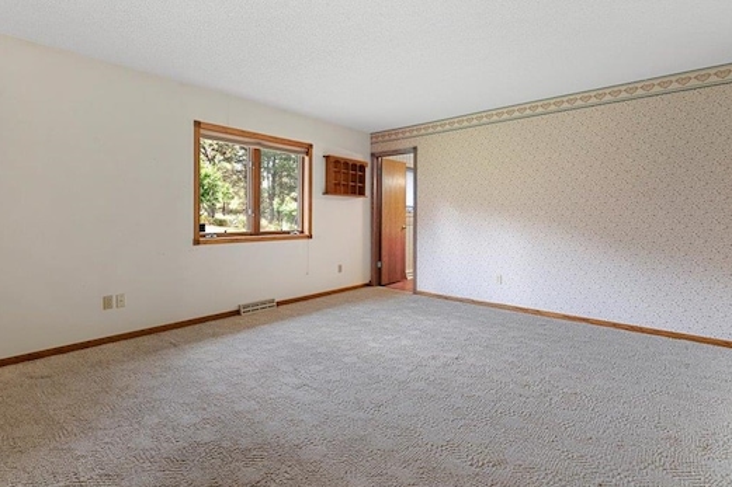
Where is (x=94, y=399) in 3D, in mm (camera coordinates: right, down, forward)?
(-1577, 901, 2391)

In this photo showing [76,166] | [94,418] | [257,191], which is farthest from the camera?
[257,191]

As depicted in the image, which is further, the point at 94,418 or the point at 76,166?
the point at 76,166

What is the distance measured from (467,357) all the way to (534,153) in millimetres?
2568

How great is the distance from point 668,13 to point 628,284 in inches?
97.0

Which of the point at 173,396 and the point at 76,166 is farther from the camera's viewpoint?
the point at 76,166

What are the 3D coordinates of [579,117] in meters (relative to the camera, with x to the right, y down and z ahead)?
(2.23, -1.33, 4.18)

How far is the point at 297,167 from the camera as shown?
523 cm

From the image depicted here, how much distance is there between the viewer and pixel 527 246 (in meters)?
4.63

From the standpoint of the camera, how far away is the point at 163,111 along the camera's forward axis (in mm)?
3728

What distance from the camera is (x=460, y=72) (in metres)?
3.55

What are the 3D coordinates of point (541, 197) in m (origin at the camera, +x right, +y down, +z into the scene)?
(1.95, -0.52, 4.48)

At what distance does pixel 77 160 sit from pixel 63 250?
0.72m

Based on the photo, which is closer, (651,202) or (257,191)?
(651,202)

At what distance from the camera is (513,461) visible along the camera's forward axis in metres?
1.84

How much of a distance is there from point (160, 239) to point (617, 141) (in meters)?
4.50

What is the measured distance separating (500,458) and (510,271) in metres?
3.18

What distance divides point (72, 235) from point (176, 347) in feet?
3.99

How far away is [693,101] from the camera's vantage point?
3.55 meters

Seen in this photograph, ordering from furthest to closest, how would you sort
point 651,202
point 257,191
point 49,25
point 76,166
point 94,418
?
point 257,191 > point 651,202 > point 76,166 > point 49,25 > point 94,418

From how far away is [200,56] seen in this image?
3.20 meters

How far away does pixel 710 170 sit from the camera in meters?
3.51

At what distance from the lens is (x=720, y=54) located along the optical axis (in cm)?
317
